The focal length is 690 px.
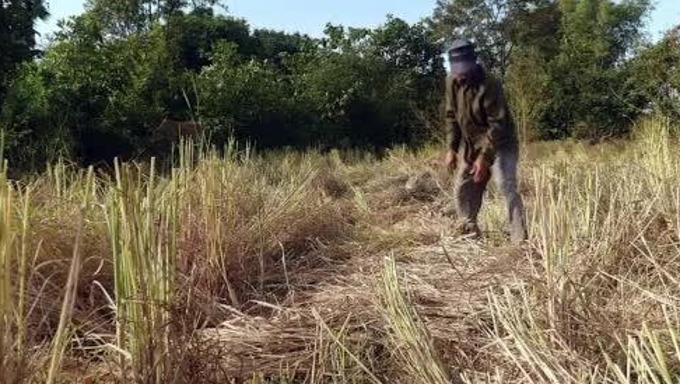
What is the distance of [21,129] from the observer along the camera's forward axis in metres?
8.20

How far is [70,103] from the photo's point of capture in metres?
9.76

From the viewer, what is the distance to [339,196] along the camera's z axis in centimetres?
714

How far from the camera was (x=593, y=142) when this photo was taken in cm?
1454

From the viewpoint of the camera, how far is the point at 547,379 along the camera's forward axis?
5.91 ft

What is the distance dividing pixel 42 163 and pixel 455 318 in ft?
17.4

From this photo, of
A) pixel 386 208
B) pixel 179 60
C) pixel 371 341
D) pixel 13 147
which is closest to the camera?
pixel 371 341

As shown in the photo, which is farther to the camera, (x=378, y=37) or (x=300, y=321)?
(x=378, y=37)

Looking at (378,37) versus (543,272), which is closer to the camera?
(543,272)

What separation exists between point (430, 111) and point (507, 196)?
11532mm

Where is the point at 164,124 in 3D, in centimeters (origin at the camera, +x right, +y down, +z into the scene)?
(-261, -101, 1016)

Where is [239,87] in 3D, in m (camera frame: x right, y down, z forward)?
(-1.81, -1.88, 12.43)

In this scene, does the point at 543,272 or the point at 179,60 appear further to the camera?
the point at 179,60

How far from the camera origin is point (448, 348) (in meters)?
2.12

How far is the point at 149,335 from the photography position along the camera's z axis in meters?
1.57

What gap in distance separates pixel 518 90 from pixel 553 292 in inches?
402

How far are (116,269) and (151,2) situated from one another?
73.7ft

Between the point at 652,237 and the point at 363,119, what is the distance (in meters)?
13.9

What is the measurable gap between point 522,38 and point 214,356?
22.8 m

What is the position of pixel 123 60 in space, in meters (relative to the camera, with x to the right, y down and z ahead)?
(-3.46, -2.09, 10.94)

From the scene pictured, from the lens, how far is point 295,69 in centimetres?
1695

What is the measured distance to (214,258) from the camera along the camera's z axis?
2.79m

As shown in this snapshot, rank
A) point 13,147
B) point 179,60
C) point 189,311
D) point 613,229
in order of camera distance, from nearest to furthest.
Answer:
point 189,311 → point 613,229 → point 13,147 → point 179,60
